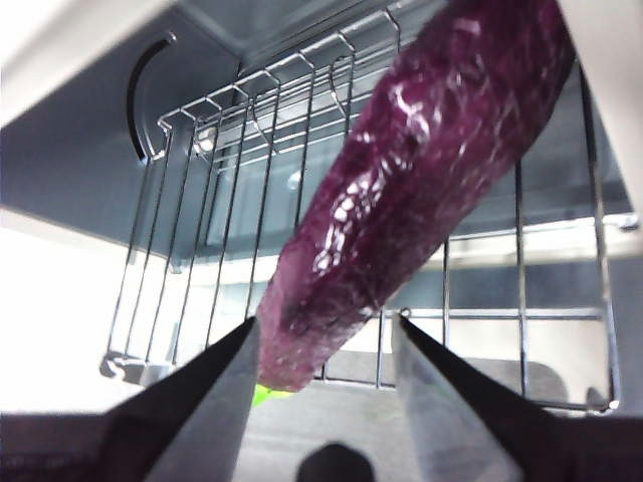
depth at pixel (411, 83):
10.6 cm
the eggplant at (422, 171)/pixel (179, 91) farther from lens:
pixel (179, 91)
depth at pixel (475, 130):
10.6 cm
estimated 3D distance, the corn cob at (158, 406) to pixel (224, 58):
corn cob not found
